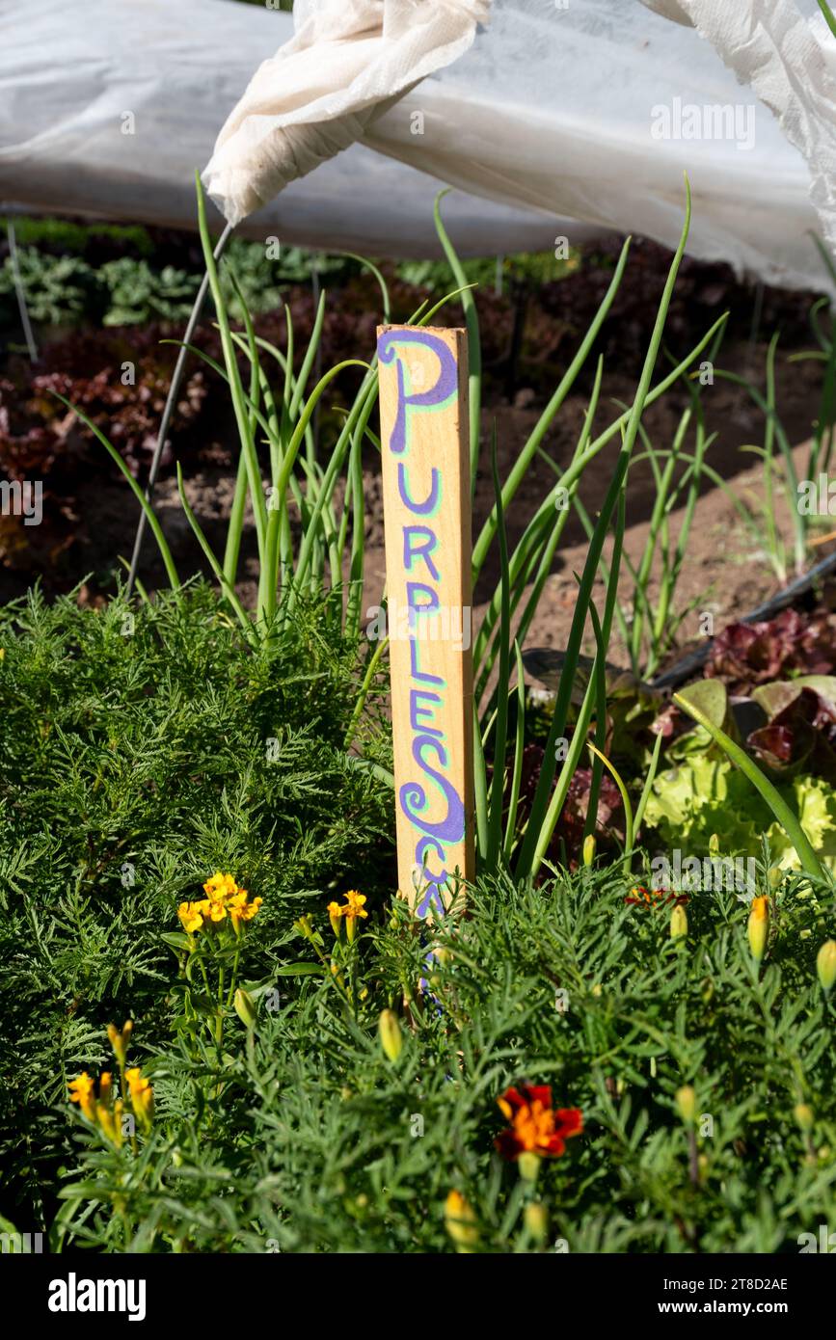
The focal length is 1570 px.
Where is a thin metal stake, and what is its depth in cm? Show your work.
Position in the image: (172, 406)
Opposite edges: (126, 591), (228, 224)
Apparent span = √((228 - 126)² + (591 - 224)²) = 381 px
Real span ≈ 32.9 cm
Distance = focal length × real span / apparent span = 1570 × 32.9 / 381 = 135.6 cm
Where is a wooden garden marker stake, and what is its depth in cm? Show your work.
Position in the image: (430, 603)
Opposite edges: (422, 330), (439, 913)
Apparent span = √((439 - 422)² + (913 - 330)²) = 583 px
Real span ≈ 36.5 cm
Distance = focal length × real span / apparent span = 1570 × 36.5 / 583 = 98.3 cm
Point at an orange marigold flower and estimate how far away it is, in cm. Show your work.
Position in the image: (535, 1123)
Opposite edges: (502, 1113), (581, 1130)
Apparent span = √((581 - 502)² + (1130 - 1113)²) = 81 px
Real span ≈ 4.0 cm
Distance = focal length × real span / apparent span = 1570 × 4.0 / 81 = 77.5 cm
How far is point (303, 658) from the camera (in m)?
1.205
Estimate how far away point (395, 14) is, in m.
1.131
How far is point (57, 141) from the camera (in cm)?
183.9
